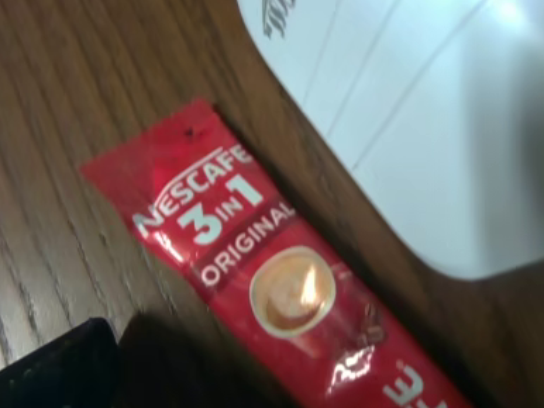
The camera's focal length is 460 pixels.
Need to know: does aligning with the long red snack wrapper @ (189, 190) require a leftward move of the jaws? Reply YES or NO.
YES
how far is the long red snack wrapper in front of gripper along the direction its pointing
roughly 2.4cm
Tell me whether the hand should shift up or down, as the wrist camera sees it, to point at the long red snack wrapper.
up
